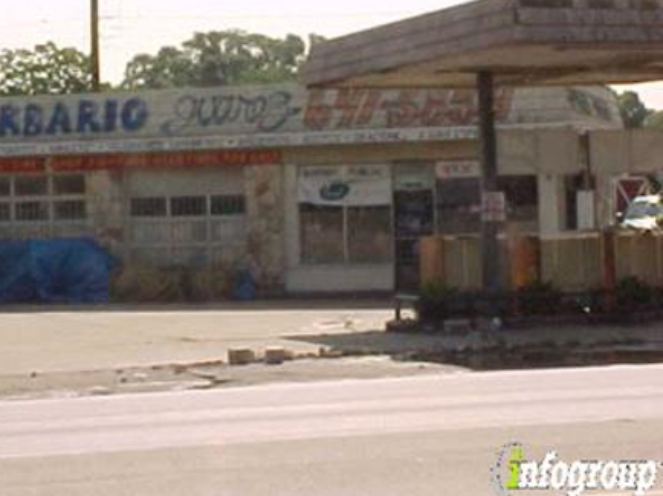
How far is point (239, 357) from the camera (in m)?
20.859
